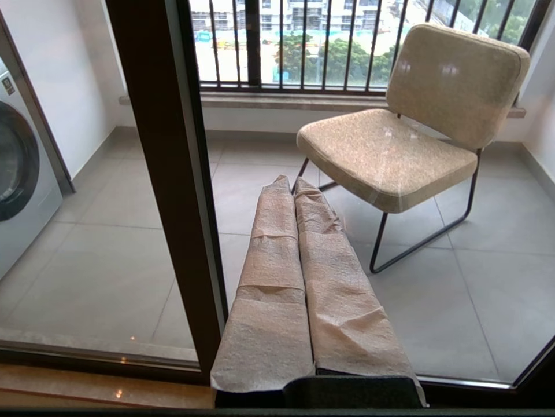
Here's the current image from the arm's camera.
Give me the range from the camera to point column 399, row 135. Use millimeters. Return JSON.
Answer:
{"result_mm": 1634}
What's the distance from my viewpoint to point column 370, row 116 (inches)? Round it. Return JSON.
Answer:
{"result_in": 68}
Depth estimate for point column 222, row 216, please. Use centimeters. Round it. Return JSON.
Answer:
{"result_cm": 175}
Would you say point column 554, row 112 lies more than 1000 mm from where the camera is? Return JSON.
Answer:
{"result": true}
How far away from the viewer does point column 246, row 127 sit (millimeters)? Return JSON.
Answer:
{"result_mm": 2173}
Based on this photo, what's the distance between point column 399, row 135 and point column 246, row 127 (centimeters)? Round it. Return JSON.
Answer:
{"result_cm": 90}
